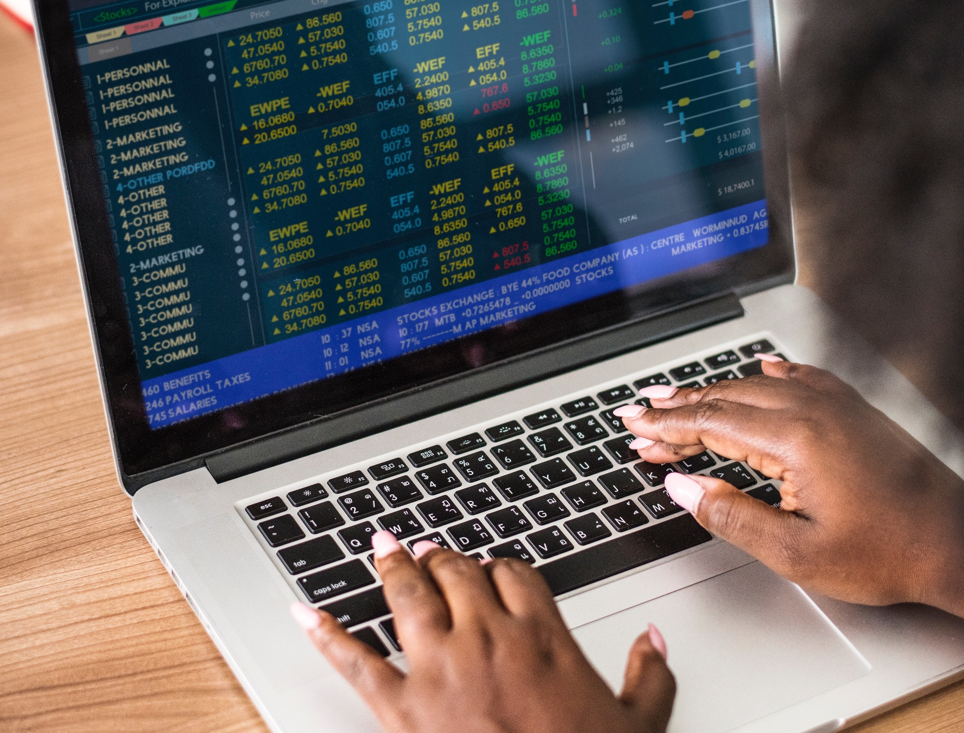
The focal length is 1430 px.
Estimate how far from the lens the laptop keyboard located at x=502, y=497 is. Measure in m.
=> It's about 0.66 m away.
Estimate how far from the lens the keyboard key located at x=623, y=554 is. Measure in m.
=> It's about 0.64 m away.
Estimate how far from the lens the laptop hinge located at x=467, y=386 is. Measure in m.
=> It's about 0.72 m away.
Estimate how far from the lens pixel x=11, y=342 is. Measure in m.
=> It's about 0.78 m away.
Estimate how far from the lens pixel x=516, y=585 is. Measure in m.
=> It's about 0.56 m away.
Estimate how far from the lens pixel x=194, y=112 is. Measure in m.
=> It's about 0.63 m away.
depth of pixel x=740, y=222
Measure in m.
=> Maybe 0.76 m.
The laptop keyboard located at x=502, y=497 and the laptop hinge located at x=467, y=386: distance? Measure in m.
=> My estimate is 0.08 m.
